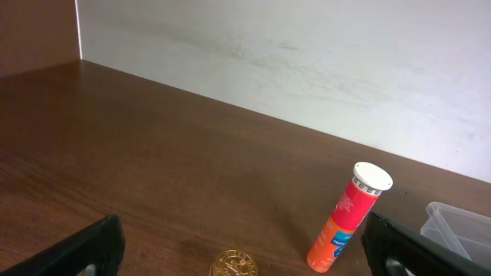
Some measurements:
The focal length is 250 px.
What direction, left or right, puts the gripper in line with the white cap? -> right
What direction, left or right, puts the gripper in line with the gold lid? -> left
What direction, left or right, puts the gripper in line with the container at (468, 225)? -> right
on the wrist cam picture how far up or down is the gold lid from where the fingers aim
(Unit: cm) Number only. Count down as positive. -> 15.7
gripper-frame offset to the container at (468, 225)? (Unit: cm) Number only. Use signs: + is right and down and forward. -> 24.7, 13.5, 13.3
